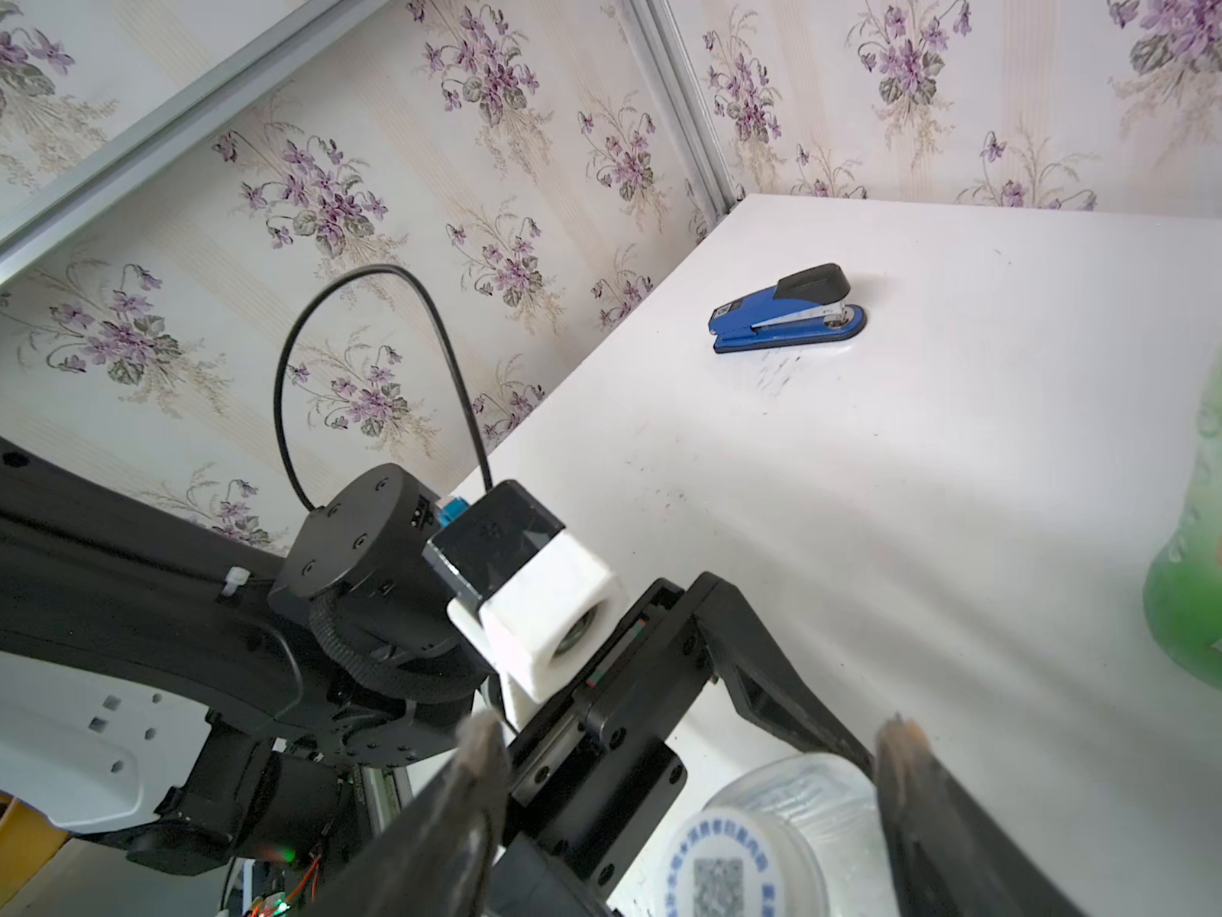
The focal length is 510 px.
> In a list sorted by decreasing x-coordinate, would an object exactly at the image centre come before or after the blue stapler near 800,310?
after
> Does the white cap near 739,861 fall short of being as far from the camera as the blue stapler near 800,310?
yes
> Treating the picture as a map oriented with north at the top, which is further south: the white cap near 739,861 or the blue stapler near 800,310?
the white cap
